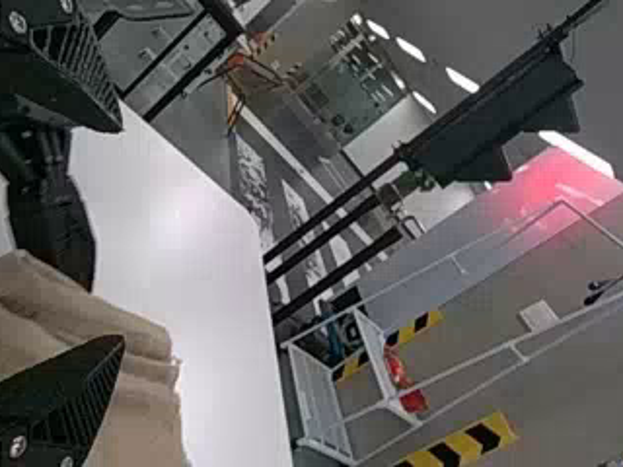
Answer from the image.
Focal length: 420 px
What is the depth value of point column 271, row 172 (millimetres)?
Somewhere near 4549 mm.

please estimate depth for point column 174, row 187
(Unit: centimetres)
Approximately 60.7 cm.

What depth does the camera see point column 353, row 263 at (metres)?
Approximately 2.197 m.

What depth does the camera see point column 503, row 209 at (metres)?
It's roughly 2.487 m from the lens.

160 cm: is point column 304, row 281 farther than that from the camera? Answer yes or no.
Yes.

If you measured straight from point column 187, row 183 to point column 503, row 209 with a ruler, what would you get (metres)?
It comes to 2.247 m.

